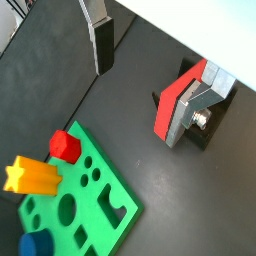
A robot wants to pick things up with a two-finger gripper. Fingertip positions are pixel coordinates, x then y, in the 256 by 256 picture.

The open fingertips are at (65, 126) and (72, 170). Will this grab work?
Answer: Yes

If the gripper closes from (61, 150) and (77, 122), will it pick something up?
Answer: No

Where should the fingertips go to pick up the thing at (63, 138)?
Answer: [[62, 166], [73, 129]]

